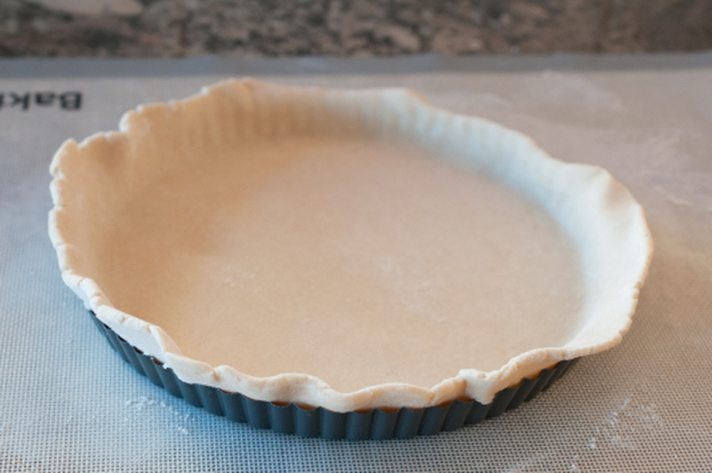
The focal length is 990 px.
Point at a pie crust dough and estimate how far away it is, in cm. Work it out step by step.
Location: (345, 247)
Edge pixels: (50, 217), (644, 277)
Span in pixels = √((644 − 50)² + (277 − 217)²) = 597 px
True span ≈ 26.0 cm
Depth = focal length × true span / span in pixels = 990 × 26.0 / 597 = 43.1 cm
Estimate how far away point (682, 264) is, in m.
0.460
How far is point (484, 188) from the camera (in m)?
0.476
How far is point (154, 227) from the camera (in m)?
0.438
